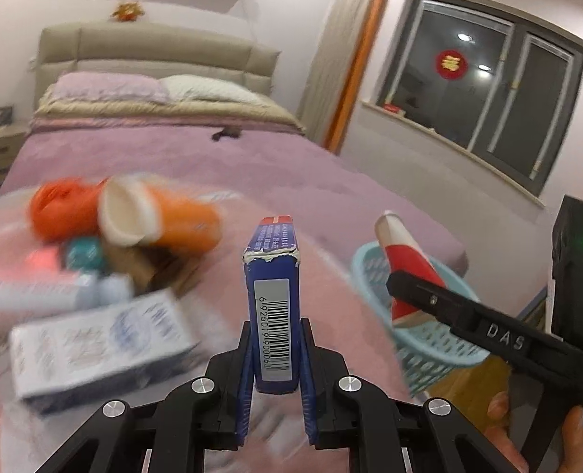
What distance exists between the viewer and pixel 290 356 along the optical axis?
0.307 ft

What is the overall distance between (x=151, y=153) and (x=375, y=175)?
5.677ft

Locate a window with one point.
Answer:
(482, 96)

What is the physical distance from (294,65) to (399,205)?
1882 mm

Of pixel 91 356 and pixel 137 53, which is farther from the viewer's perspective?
pixel 137 53

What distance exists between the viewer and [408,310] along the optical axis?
16.8 cm

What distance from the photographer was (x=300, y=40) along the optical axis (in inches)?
89.83

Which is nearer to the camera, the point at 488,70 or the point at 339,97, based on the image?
the point at 488,70

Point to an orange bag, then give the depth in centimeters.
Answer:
[60, 205], 20.4 centimeters

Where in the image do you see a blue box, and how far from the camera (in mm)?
(273, 304), 91 mm

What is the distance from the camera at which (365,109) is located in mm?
2205

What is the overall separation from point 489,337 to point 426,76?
236.9 cm

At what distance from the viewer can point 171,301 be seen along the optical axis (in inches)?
7.59

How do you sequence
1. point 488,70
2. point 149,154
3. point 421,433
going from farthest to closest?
1. point 488,70
2. point 149,154
3. point 421,433

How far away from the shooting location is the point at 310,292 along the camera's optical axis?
11.74 inches

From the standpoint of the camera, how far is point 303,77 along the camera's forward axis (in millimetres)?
2531

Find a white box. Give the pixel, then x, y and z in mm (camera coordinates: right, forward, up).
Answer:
(103, 347), at (-117, 145, -67)

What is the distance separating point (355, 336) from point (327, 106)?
239.3 centimetres

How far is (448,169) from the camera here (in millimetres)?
1768

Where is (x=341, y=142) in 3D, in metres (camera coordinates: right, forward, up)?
(0.432, 2.415, 0.816)

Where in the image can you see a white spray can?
(22,295)

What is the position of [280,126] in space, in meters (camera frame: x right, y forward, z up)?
(-0.070, 1.853, 0.736)

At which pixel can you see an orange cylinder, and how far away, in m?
(165,224), 0.197 m
